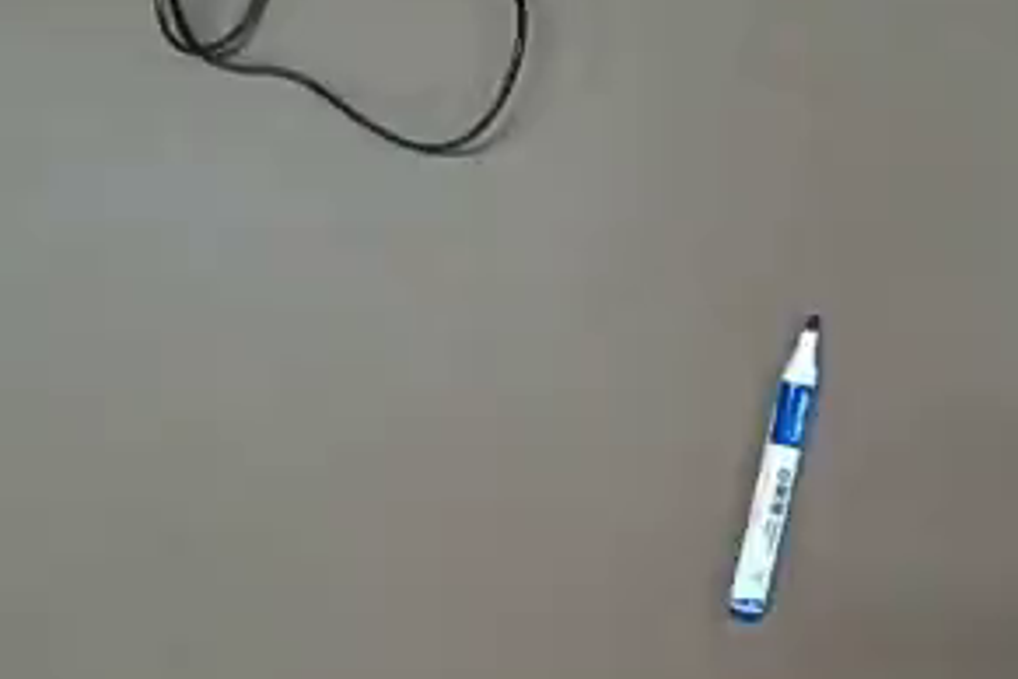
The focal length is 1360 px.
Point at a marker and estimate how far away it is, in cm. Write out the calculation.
Location: (774, 484)
Edge pixels: (744, 622), (815, 315)
Size in the image = √((815 - 744)² + (622 - 315)²) = 315 px
Actual size ≈ 13.9 cm
Depth = focal length · actual size / size in the image = 1360 · 13.9 / 315 = 60.0 cm
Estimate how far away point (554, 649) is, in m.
0.620
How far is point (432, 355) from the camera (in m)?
0.607
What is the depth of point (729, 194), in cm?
59.3
